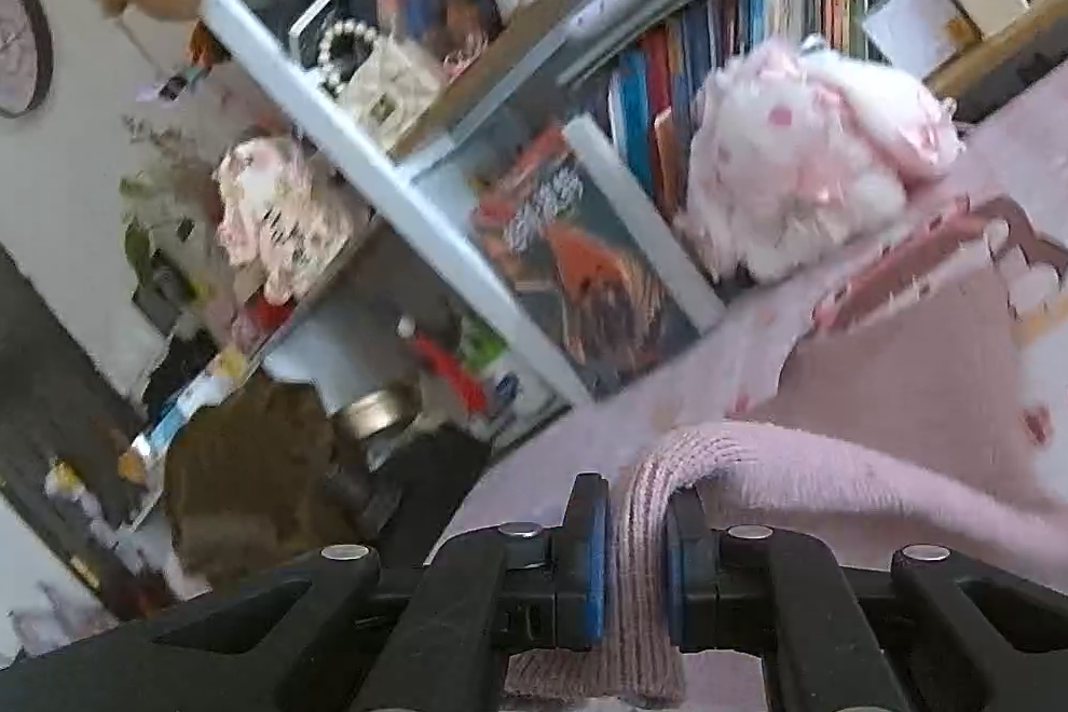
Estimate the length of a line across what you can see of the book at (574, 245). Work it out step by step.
Actual span ≈ 23.3 cm
Endpoints: (521, 156), (648, 369)
Apparent span = sqrt((648 - 521)^2 + (369 - 156)^2) = 248 px
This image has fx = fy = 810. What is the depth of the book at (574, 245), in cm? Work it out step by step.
Depth = focal length * actual span / apparent span = 810 * 23.3 / 248 = 76.1 cm
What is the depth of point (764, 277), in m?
0.69
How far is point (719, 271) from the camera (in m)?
0.72
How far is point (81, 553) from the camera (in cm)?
208.3
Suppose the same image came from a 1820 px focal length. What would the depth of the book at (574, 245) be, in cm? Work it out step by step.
Depth = focal length * actual span / apparent span = 1820 * 23.3 / 248 = 171.0 cm
